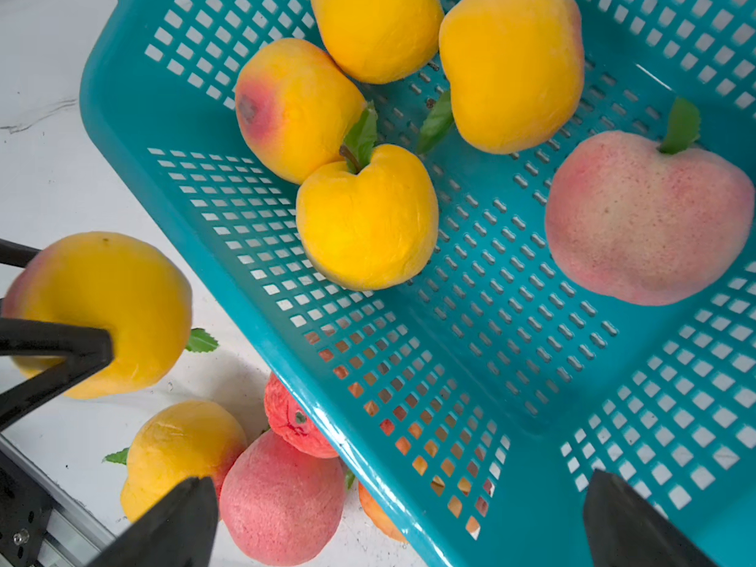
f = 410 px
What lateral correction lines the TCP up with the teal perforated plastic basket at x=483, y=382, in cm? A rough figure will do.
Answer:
right by 5 centimeters
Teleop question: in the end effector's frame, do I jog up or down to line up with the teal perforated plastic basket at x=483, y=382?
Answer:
down
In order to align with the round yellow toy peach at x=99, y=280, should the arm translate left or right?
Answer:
left
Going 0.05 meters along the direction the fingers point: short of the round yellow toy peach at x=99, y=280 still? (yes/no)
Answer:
yes
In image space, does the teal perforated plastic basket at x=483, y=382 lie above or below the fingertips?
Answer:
above
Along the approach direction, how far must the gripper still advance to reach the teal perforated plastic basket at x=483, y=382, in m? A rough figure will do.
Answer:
0.14 meters
